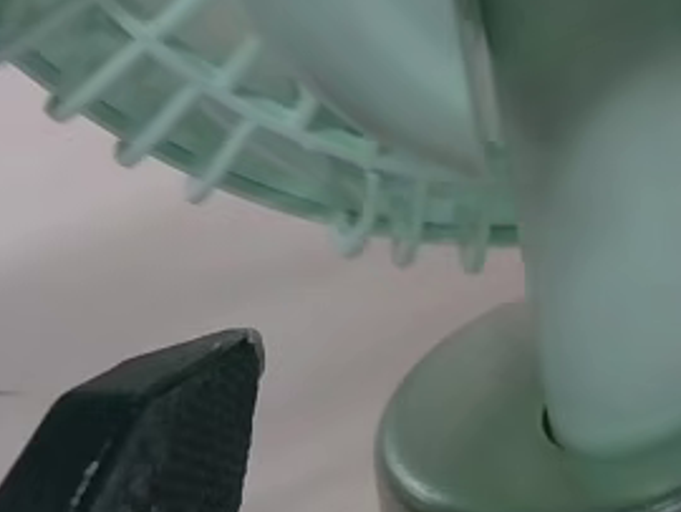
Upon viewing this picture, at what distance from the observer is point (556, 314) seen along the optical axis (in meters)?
0.099

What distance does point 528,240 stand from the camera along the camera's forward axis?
0.096 meters

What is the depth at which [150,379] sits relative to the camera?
80 mm

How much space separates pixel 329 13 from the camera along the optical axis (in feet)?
0.187

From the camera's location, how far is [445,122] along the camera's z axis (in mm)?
60

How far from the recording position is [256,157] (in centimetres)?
10.6

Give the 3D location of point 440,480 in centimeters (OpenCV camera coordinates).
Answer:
(1.1, 2.6, 11.3)

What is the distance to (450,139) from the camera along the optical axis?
0.200 ft

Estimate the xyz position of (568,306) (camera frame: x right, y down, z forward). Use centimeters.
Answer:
(2.3, 0.5, 9.7)

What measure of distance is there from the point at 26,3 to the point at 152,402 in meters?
0.037

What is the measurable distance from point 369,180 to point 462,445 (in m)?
0.033

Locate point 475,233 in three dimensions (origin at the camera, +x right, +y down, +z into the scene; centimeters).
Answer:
(1.7, -0.3, 12.8)

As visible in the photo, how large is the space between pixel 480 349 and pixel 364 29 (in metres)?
0.079

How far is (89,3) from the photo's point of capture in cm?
9.0

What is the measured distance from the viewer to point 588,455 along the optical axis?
0.354ft
